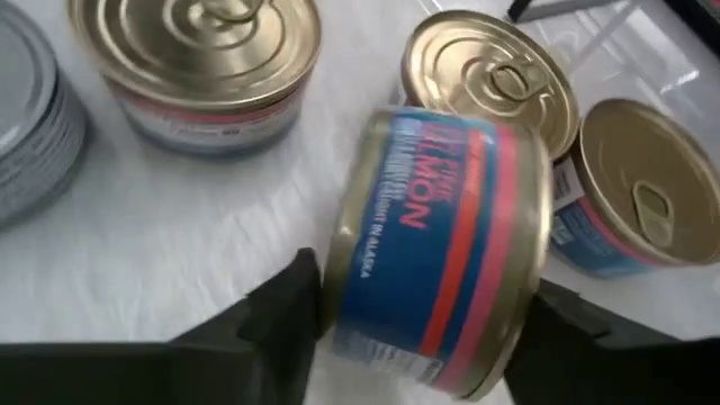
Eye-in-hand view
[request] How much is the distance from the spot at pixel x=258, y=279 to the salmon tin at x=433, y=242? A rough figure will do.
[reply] 9 cm
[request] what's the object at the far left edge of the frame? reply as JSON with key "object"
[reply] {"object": "can"}
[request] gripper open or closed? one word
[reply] closed
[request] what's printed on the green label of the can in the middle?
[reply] label is blue, not green; it says salmon
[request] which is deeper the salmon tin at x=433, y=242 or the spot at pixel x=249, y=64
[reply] The spot at pixel x=249, y=64
